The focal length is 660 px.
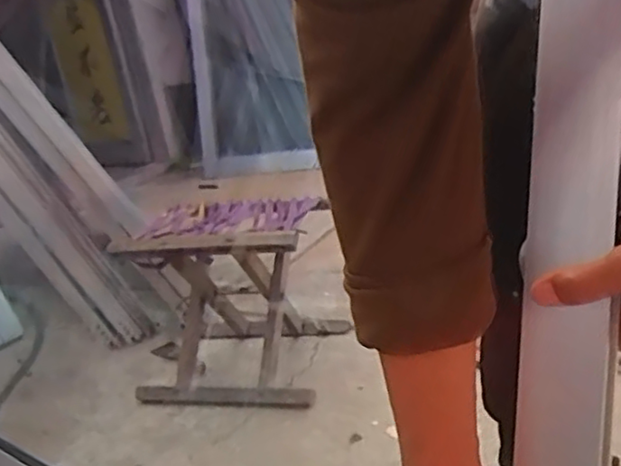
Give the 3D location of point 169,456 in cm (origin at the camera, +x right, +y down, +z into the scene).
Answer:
(-19.1, 30.3, 89.5)

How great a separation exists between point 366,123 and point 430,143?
0.033 metres

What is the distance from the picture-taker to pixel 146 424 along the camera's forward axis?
38.97 inches

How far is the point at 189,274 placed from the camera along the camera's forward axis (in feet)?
3.472

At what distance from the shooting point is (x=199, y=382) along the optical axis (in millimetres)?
1090

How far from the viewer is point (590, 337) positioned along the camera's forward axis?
0.375 meters

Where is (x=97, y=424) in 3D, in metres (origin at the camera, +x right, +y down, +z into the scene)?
(-0.328, 0.294, 1.021)

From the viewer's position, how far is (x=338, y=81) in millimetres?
319

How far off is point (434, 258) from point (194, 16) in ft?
7.930

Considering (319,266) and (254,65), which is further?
(254,65)

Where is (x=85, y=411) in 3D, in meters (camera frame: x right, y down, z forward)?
(-0.360, 0.285, 1.059)

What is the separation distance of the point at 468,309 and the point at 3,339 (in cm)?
120.9

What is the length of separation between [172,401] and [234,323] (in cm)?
20.2

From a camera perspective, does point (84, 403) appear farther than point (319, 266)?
No

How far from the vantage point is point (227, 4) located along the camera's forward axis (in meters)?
2.741

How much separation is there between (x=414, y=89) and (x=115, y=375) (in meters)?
0.979

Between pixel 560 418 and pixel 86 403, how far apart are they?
34.94 inches

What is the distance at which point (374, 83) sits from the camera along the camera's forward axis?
0.311 metres

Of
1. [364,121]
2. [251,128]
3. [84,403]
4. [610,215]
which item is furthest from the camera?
[251,128]

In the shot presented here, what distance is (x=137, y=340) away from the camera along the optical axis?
4.156 feet

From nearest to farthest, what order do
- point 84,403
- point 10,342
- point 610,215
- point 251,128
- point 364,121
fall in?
point 364,121, point 610,215, point 84,403, point 10,342, point 251,128

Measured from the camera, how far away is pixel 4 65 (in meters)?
1.035

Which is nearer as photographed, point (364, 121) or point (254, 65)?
point (364, 121)
